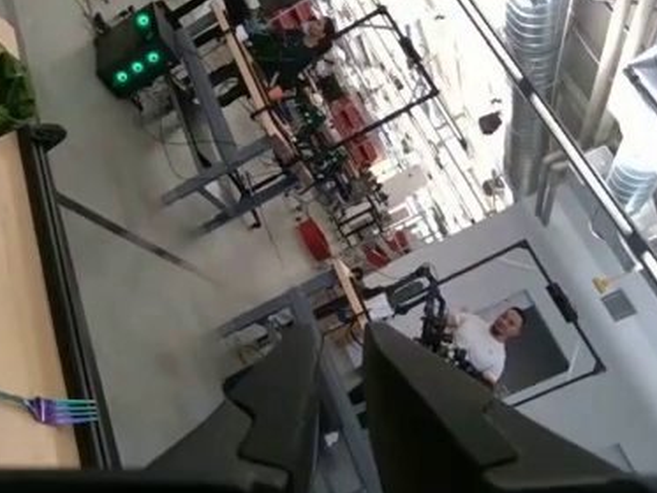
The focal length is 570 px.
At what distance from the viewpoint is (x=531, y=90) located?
349.0cm

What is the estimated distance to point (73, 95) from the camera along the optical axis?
310.3 cm

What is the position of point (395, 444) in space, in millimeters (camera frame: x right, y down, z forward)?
(9, 28, 81)

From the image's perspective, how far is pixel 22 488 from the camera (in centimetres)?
3.2

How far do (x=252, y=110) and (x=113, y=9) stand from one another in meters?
1.453

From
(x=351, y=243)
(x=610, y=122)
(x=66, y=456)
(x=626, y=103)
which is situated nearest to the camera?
(x=66, y=456)

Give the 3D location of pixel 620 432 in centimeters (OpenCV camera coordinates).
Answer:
(188.8, 120.8, 383.5)

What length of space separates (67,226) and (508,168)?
3.276 meters

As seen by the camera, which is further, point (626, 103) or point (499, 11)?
point (499, 11)

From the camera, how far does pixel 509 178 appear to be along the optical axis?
4.486 metres

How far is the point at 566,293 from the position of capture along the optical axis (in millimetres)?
4120

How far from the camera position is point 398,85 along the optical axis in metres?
3.954

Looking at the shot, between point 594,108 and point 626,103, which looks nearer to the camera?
point 626,103

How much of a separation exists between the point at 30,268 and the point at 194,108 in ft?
10.260

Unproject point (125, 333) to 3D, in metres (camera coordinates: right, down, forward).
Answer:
(-0.911, 0.391, 2.485)

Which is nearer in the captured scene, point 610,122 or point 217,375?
point 217,375

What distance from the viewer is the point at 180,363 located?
9.278 ft

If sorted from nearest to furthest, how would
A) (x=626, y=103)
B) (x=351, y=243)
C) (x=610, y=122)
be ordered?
1. (x=626, y=103)
2. (x=610, y=122)
3. (x=351, y=243)

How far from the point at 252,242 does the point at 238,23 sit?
203.4cm

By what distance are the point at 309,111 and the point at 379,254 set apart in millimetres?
1422

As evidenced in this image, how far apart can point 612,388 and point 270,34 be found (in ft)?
10.472

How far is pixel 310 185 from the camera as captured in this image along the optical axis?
3.554 meters

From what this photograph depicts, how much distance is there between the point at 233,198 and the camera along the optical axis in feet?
12.967
